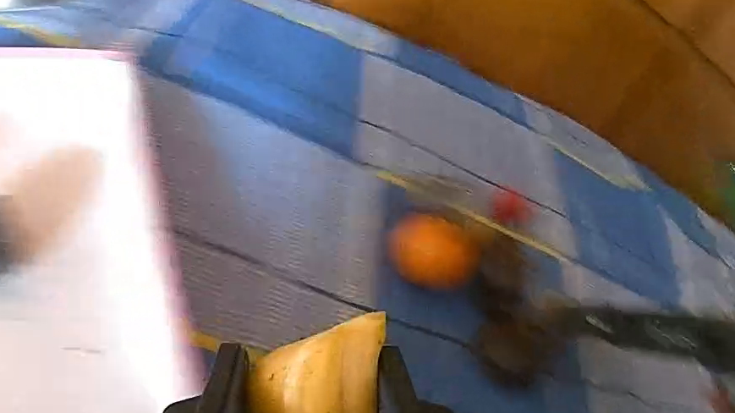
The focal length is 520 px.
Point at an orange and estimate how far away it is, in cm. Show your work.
Pixel: (435, 253)
Edge pixels: (419, 285), (446, 218)
Apparent span = √((446 - 419)² + (285 - 218)²) = 72 px
Actual span ≈ 3.9 cm
Depth = focal length · actual span / apparent span = 520 · 3.9 / 72 = 28.2 cm
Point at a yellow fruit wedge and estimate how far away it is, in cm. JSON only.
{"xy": [312, 391], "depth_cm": 10.6}
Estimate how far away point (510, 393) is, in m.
0.26
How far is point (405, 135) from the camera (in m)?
0.37
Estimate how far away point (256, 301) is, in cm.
23.4
